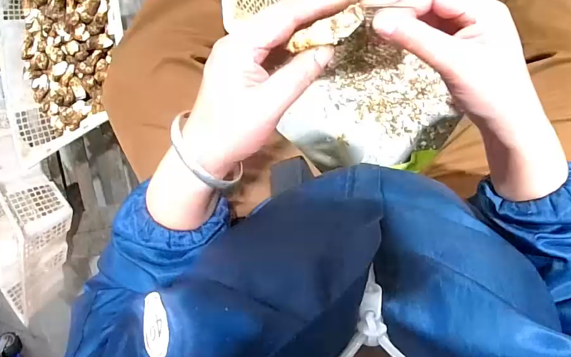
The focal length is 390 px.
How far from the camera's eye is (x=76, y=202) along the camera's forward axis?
33.09 inches

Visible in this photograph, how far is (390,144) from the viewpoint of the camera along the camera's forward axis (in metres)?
0.83

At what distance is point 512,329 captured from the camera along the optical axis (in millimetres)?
138

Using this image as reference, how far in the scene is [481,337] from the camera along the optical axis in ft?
0.44

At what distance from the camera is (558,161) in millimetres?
234

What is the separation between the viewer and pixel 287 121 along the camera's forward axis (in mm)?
885

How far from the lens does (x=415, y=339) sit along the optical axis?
13.4 centimetres

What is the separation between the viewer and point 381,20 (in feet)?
0.78

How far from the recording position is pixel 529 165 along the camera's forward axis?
233mm
